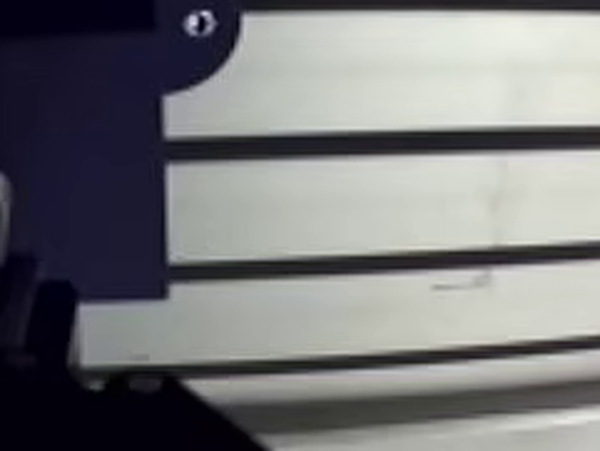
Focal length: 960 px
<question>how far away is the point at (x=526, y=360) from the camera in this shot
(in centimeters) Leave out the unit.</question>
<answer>37</answer>
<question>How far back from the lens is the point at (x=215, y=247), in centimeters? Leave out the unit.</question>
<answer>31</answer>
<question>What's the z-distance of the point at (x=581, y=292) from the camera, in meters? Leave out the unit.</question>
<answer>0.35</answer>
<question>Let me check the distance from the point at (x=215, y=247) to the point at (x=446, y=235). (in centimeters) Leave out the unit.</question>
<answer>8</answer>
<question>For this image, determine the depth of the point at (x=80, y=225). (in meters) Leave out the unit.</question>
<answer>0.20</answer>
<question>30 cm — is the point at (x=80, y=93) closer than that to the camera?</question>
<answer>yes</answer>
